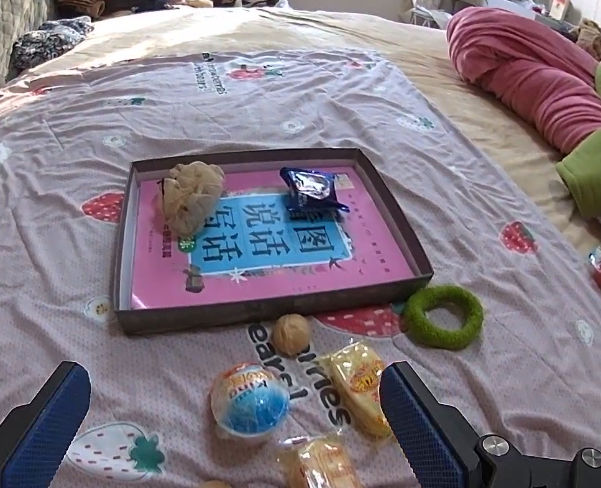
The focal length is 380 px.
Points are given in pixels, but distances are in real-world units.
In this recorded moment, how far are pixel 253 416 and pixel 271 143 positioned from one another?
0.404 metres

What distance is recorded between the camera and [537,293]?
0.397m

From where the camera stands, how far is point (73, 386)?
92 mm

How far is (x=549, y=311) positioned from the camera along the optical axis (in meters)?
0.377

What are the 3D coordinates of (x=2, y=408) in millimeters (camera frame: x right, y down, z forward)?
(-240, 137, 224)

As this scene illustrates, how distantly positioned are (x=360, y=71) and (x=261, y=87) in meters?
0.273

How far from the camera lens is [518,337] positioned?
13.67 inches

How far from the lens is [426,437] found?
84 mm

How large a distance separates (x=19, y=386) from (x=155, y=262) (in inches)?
7.25

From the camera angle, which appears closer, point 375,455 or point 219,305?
point 375,455

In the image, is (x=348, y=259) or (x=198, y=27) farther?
(x=198, y=27)

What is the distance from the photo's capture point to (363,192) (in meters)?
0.490

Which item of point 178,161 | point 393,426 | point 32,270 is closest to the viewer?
point 393,426

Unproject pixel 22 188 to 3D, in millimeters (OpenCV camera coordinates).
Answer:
(-380, -83, 427)

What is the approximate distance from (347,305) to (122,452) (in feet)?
0.772

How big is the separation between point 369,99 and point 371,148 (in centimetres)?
18.8

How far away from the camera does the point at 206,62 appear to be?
31.01 inches

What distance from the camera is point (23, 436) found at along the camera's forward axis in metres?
0.062

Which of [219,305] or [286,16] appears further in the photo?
[286,16]

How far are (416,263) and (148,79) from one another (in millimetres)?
629

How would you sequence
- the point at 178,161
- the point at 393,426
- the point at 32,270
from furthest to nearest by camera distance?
the point at 178,161 → the point at 32,270 → the point at 393,426

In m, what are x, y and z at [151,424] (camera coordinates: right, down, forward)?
(-0.108, 0.136, 0.250)

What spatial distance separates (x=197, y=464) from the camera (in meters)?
0.233
